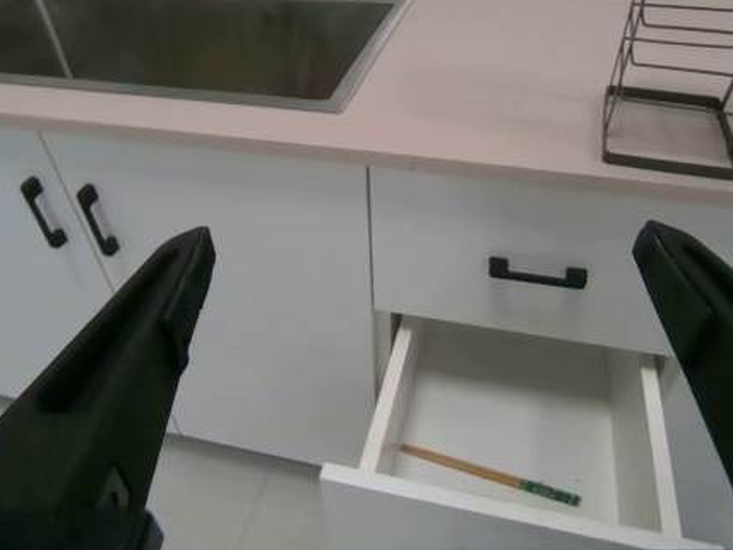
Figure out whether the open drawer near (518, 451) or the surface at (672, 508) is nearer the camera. The surface at (672, 508)
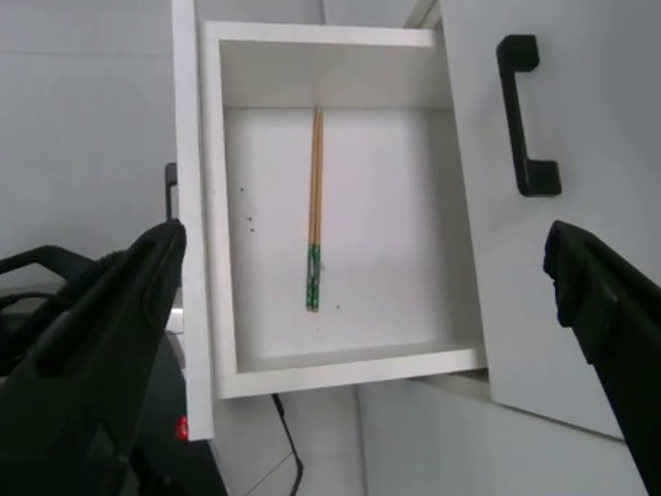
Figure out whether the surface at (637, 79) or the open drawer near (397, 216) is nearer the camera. The surface at (637, 79)
